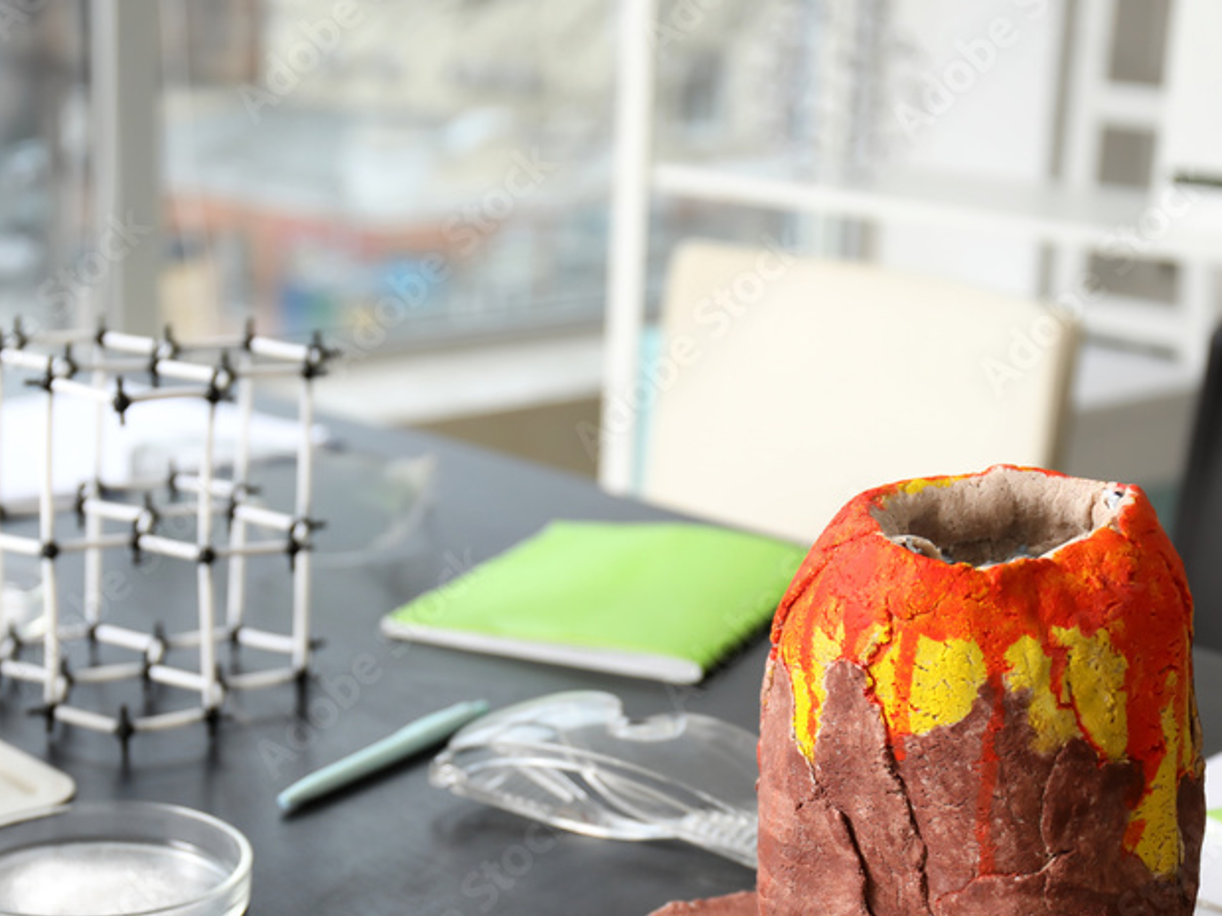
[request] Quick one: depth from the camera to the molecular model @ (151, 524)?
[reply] 111.1cm.
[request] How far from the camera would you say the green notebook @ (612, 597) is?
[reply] 124.7cm.
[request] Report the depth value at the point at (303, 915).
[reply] 96.3cm.
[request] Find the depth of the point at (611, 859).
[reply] 101.4cm.
